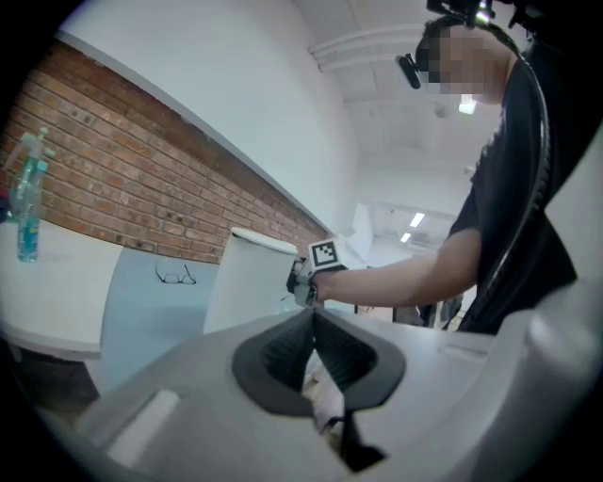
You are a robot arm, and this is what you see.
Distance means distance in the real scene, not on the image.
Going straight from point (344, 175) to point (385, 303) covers 201.4 centimetres.
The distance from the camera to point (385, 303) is 25.3 centimetres.
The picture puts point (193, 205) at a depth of 64.9 centimetres.
